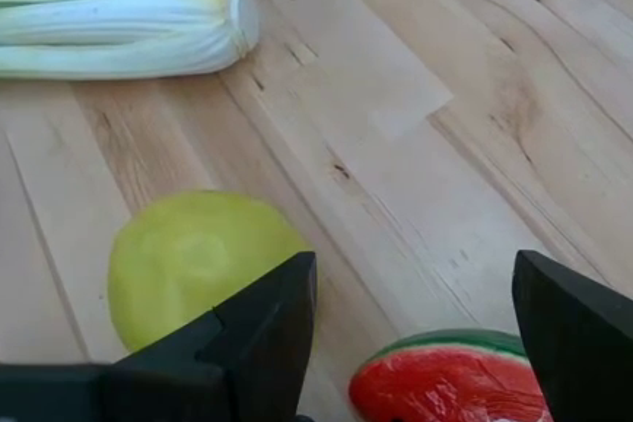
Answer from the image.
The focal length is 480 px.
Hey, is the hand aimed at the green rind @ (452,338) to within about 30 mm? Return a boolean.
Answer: false
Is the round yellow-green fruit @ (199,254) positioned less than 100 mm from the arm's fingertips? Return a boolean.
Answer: true
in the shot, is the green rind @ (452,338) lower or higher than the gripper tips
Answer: lower
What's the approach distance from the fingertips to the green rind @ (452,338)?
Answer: 49 mm
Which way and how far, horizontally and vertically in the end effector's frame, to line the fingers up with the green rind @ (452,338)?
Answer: 18 mm right / 57 mm down
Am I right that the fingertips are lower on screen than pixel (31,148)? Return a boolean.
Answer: true
